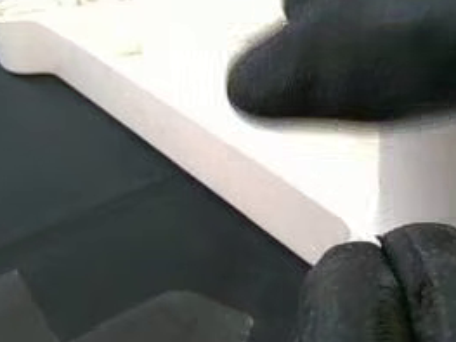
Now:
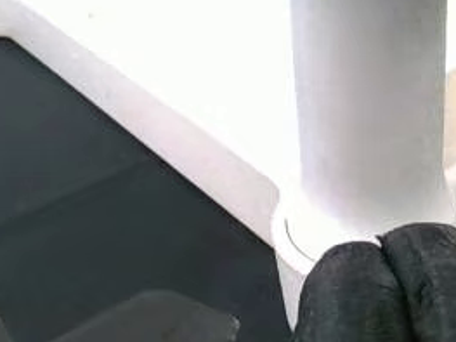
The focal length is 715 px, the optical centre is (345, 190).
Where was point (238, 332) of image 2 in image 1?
[252, 328]
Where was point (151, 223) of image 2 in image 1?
[177, 230]
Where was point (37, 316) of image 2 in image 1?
[73, 310]
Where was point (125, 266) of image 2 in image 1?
[153, 268]
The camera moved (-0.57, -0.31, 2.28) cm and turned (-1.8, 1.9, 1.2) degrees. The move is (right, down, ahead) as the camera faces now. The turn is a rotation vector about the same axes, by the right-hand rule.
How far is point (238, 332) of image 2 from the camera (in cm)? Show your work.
In image 1: (252, 328)
Lens distortion: small
Corrected for the turn = (252, 328) rotated by (1.8, -1.9, -1.2) degrees = (231, 308)
Disparity in y = 308 - 332 = -24 px
Pixels from centre = 308 - 190 = 118 px
Depth = (focal length × move down - pixels from centre × move ahead) / disparity = (715 × (-0.31) - 118 × 2.28) / (-24) = (-221.65 - 269.04) / (-24) = -490.69 / (-24) = 20.4 cm
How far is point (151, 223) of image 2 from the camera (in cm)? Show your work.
In image 1: (177, 230)
Lens distortion: small
Corrected for the turn = (177, 230) rotated by (1.8, -1.9, -1.2) degrees = (153, 212)
Disparity in y = 212 - 223 = -11 px
Pixels from centre = 212 - 190 = 22 px
Depth = (focal length × move down - pixels from centre × move ahead) / disparity = (715 × (-0.31) - 22 × 2.28) / (-11) = (-221.65 - 50.16) / (-11) = -271.81 / (-11) = 24.7 cm
